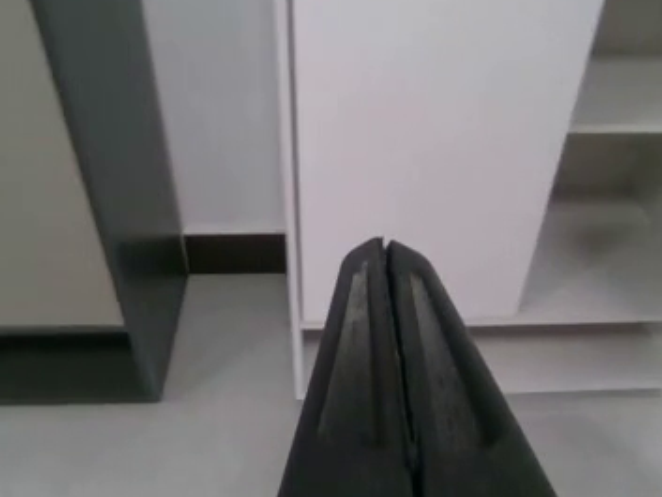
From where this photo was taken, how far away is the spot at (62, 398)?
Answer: ~0.745 metres
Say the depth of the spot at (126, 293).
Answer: ~0.652 metres
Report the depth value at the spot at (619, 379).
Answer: ~0.744 metres
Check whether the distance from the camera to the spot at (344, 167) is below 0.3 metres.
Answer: No
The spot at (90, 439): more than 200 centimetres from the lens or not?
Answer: No
